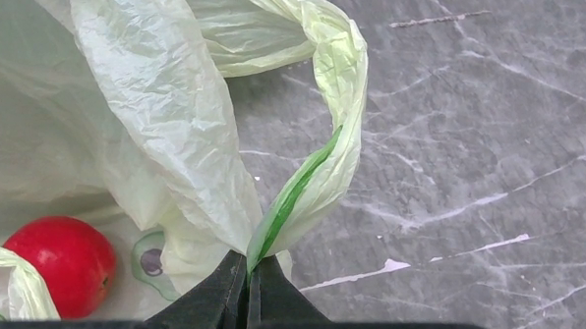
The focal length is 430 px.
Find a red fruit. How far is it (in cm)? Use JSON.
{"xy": [69, 251], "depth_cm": 29.0}
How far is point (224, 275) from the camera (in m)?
0.109
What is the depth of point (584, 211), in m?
0.376
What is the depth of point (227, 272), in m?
0.111
